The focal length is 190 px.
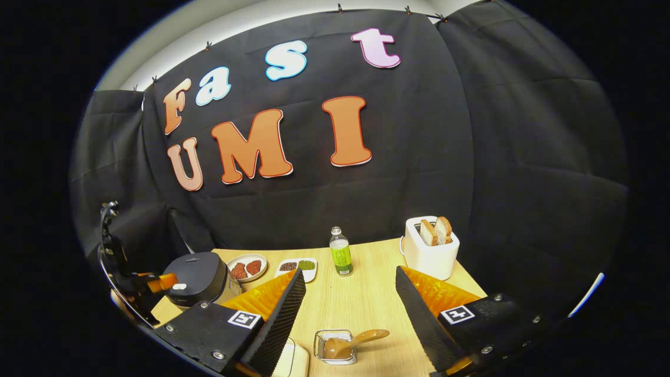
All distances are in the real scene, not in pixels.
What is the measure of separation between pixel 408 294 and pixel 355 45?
3.073ft

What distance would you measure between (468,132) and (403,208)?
0.52 meters

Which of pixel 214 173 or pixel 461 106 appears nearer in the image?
pixel 461 106

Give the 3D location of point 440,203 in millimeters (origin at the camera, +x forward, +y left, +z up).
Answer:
(774, -487, -81)

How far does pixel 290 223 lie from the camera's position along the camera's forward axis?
0.84 m

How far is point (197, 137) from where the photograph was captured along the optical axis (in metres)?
0.74

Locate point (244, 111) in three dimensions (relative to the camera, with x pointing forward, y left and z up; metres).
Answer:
(0.699, 0.406, 0.382)

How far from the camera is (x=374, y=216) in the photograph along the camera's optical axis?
31.97 inches

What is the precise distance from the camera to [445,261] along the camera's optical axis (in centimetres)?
39.6

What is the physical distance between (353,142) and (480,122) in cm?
58.1

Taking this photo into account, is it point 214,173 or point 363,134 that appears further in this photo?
point 214,173

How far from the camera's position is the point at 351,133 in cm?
71.5

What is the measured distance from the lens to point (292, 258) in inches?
29.79

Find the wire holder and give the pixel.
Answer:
(335,348)

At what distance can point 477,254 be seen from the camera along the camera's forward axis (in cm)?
67.9

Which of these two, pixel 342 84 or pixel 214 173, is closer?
pixel 342 84

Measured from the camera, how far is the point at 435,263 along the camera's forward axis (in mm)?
402

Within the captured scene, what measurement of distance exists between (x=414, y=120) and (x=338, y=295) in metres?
0.78
